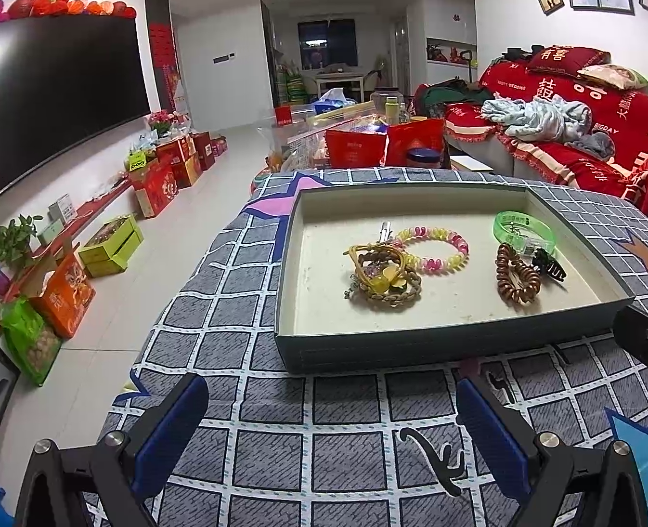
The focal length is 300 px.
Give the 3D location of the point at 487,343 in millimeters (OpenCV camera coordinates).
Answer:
(102, 48, 160)

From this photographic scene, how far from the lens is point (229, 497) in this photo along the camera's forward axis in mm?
113

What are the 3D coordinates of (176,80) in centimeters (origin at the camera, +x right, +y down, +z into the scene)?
(-182.3, -232.0, 286.4)

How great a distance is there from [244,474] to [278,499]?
2.4 centimetres

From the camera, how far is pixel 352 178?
0.440m

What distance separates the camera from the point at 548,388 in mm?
139

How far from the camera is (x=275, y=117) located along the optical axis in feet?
2.716

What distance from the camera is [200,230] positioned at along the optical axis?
162.3 centimetres

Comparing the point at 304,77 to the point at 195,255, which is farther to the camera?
the point at 304,77

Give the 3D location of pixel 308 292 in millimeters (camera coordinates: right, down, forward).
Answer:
(-13, 23, 237)

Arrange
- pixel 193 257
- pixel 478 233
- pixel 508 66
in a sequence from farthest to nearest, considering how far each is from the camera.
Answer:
pixel 508 66, pixel 193 257, pixel 478 233

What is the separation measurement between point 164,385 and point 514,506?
22.9 cm

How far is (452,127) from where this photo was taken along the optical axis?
2003 millimetres

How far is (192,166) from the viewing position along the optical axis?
2.340 metres

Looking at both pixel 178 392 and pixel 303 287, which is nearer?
pixel 178 392

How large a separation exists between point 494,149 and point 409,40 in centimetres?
400.9

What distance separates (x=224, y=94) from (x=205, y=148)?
2131 millimetres

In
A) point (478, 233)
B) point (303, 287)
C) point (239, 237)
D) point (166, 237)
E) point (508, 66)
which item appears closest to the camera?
point (303, 287)

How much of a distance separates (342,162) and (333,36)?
542.5cm

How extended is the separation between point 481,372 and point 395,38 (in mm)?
6003

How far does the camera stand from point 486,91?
7.392 feet

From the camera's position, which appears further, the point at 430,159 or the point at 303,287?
the point at 430,159

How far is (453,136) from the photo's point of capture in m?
2.005
